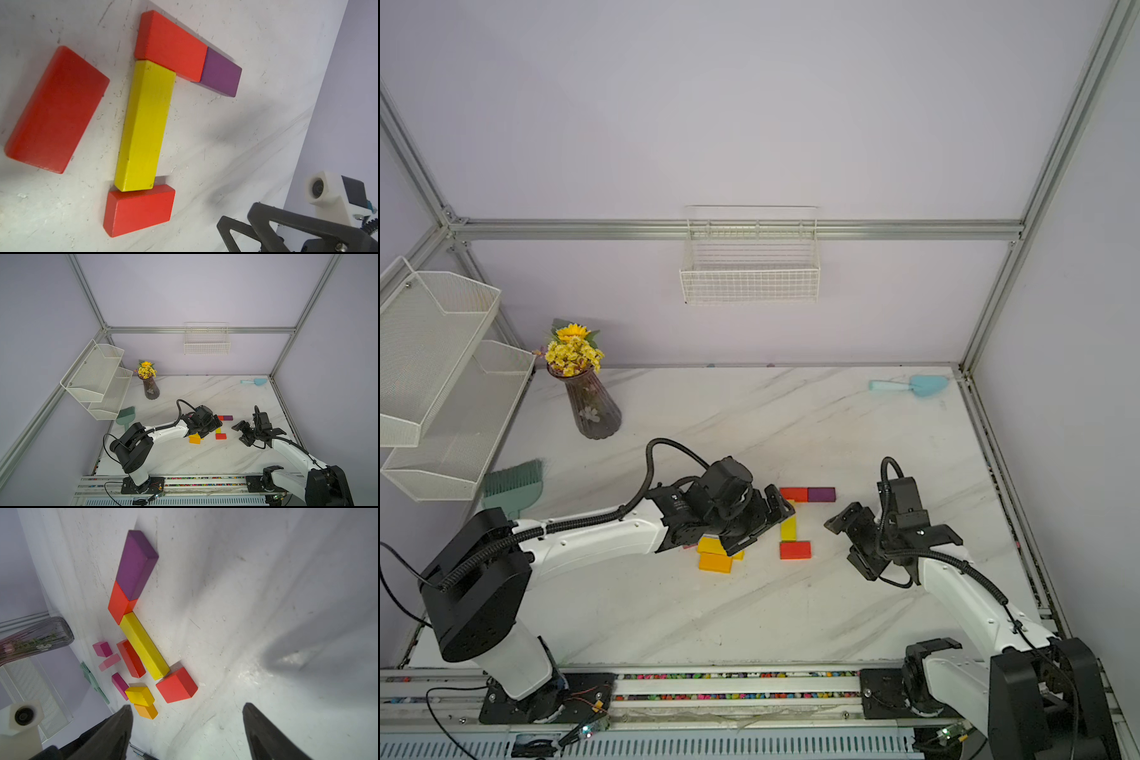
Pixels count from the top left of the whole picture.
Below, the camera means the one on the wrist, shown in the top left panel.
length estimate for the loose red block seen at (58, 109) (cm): 6.0
